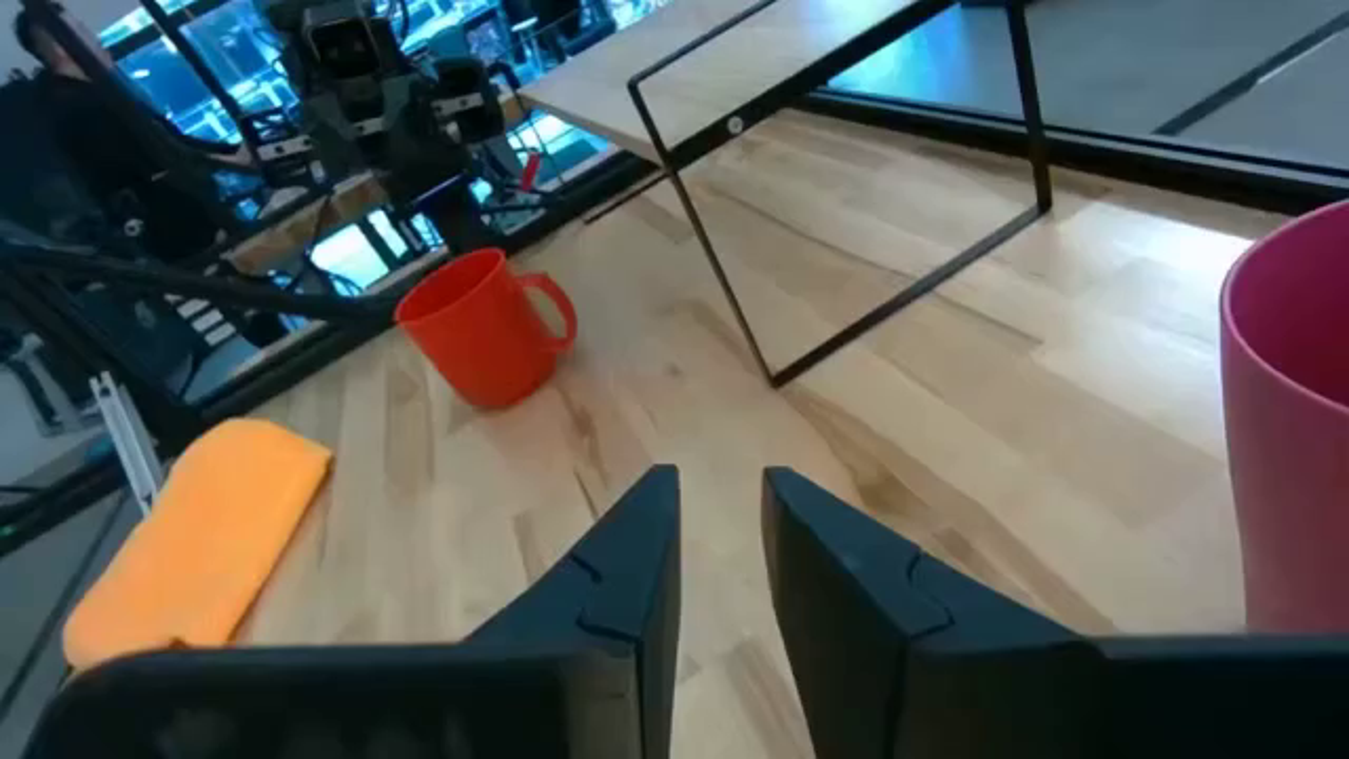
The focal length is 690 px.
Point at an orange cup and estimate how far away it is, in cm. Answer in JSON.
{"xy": [466, 315], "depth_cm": 45.4}
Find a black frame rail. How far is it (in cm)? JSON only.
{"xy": [696, 148], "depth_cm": 31.5}
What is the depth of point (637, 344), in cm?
49.2
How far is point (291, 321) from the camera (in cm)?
79.9
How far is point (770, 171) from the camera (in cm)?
62.9
